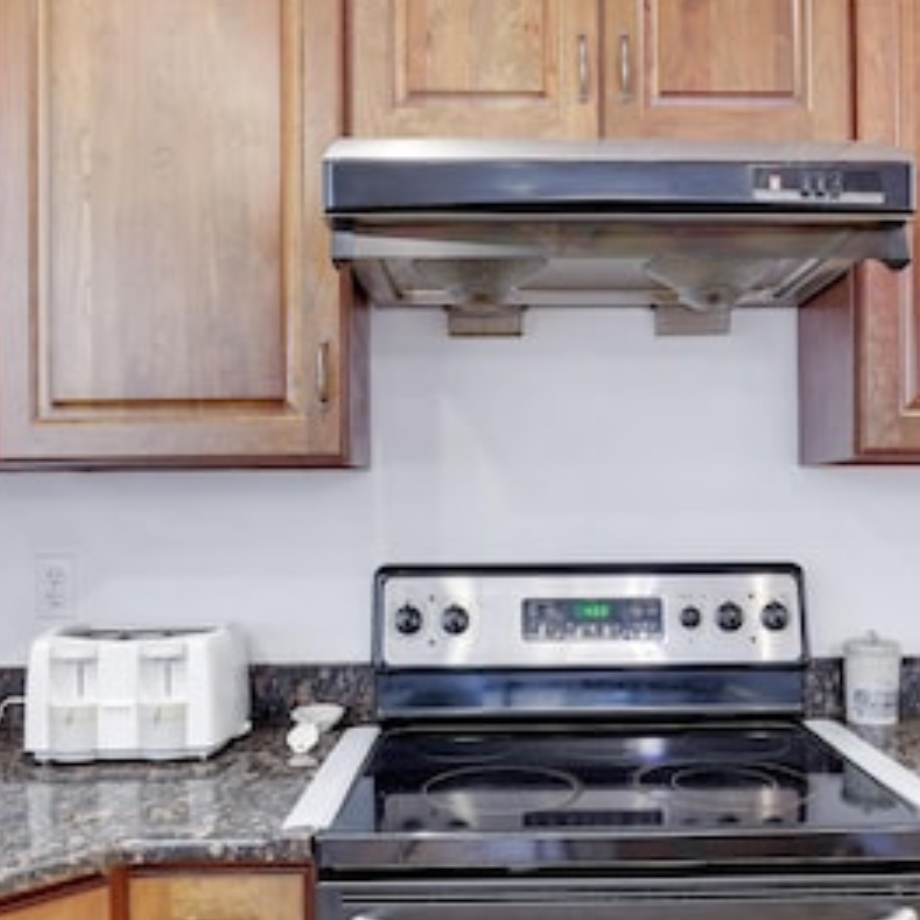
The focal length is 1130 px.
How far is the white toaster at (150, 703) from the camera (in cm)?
166.3
